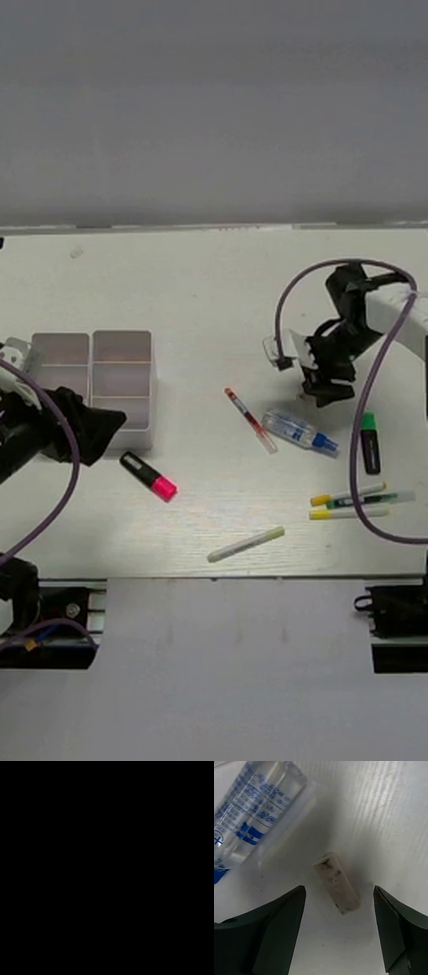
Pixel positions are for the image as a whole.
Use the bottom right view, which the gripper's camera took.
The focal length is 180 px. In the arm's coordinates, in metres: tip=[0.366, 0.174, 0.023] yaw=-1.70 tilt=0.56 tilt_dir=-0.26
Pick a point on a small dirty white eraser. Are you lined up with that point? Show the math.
Small dirty white eraser: at (336, 889)
Spot straight below the gripper: (339, 889)
Gap right in the image ≈ -0.002 m
Gap up in the image ≈ 0.002 m
Image right, in the arm's axes = (cos(yaw), sin(yaw)) = (cos(-1.70), sin(-1.70)) = (-0.129, -0.992)
Image up, in the arm's axes = (-sin(yaw), cos(yaw)) = (0.992, -0.129)
Move = gap right · image right + gap up · image up = -0.002 · (-0.129, -0.992) + 0.002 · (0.992, -0.129) = (0.002, 0.002) m
Goal = tip + move = (0.366, 0.174) + (0.002, 0.002) = (0.368, 0.176) m
Distance to move = √(0.002² + 0.002²) = 0.003 m
Lined up (within 0.02 m)? 0.003 < 0.02, so yes
